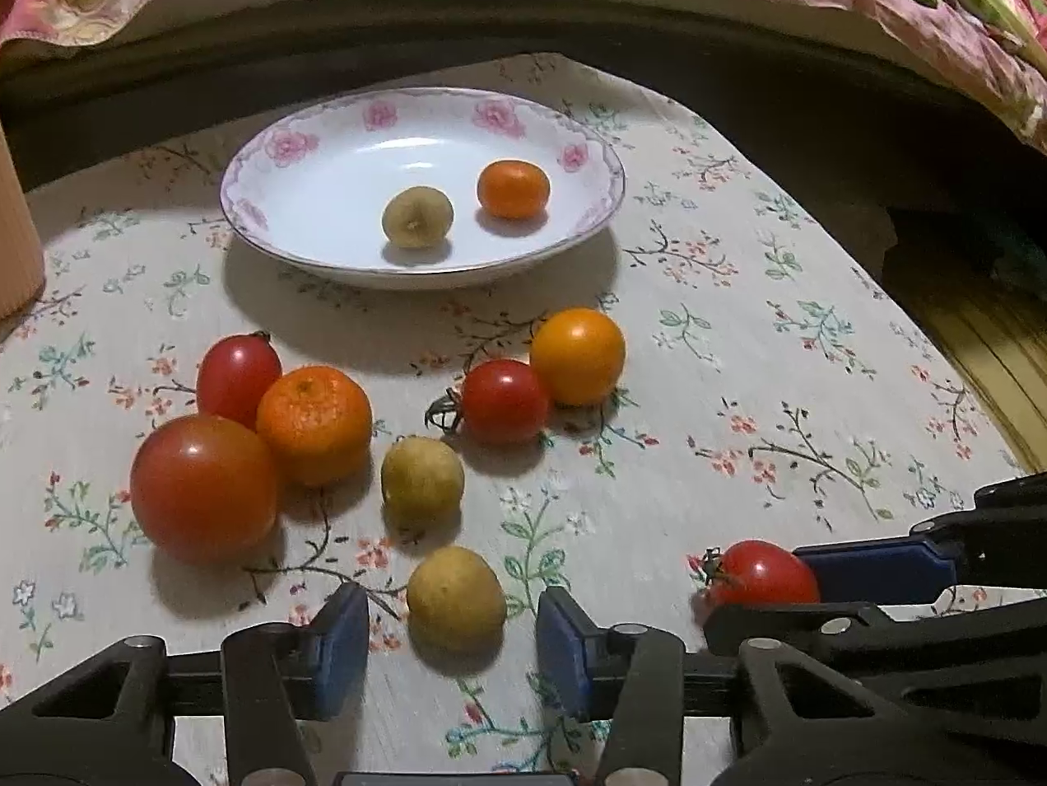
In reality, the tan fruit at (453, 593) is 23 mm wide.
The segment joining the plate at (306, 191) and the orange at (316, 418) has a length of 159 mm.
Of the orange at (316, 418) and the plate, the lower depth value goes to the orange.
